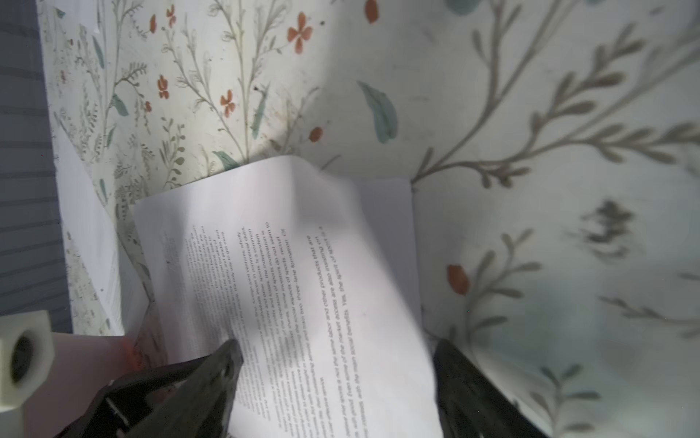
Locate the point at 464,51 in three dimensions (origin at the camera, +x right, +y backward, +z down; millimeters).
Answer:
(41, -79, -49)

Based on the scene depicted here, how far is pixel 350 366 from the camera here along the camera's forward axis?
0.13 metres

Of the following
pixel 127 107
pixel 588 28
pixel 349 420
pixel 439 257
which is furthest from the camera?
pixel 127 107

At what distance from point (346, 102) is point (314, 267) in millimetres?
79

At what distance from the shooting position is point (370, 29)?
94 millimetres

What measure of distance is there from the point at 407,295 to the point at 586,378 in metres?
0.06

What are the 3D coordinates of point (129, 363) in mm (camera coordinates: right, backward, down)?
(-306, -361, 208)

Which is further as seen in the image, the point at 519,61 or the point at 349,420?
the point at 349,420

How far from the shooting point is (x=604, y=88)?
0.07m

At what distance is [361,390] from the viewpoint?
0.13 meters

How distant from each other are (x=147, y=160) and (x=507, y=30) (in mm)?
267

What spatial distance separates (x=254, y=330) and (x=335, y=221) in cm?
11.2

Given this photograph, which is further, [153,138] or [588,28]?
[153,138]

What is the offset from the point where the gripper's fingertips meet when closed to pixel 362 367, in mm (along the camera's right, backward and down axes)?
(14, -34, 25)

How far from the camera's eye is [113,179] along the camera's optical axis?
279mm

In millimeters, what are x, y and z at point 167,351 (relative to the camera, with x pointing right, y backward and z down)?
(-198, -286, 151)

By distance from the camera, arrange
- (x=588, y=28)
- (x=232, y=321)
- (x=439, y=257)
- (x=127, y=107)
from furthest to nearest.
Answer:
1. (x=127, y=107)
2. (x=232, y=321)
3. (x=439, y=257)
4. (x=588, y=28)

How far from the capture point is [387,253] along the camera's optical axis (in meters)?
0.11

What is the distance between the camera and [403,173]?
0.10 metres

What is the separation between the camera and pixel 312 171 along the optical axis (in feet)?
0.40

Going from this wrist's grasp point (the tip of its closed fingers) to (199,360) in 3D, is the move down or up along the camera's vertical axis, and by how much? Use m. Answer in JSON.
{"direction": "down", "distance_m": 0.051}

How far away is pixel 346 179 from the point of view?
0.11 m

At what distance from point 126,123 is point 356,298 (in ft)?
0.87

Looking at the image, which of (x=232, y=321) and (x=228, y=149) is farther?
(x=232, y=321)

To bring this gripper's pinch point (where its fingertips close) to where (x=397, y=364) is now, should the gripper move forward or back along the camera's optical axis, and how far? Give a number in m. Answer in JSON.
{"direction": "forward", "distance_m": 0.022}

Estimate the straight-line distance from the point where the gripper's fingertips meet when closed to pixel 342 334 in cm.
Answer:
3.9

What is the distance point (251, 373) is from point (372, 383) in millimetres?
112
